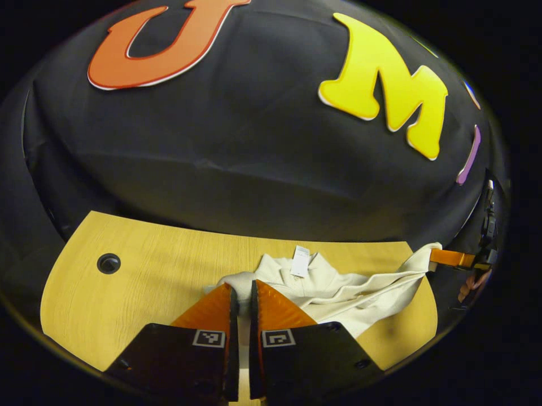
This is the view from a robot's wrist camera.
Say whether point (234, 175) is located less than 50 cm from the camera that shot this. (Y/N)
Y
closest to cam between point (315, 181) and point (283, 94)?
point (283, 94)
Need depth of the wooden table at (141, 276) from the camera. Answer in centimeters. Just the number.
23.7
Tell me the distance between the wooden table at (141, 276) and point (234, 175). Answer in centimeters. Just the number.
27.2
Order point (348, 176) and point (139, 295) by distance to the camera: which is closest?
point (139, 295)
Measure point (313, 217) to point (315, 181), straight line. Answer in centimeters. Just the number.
10.4
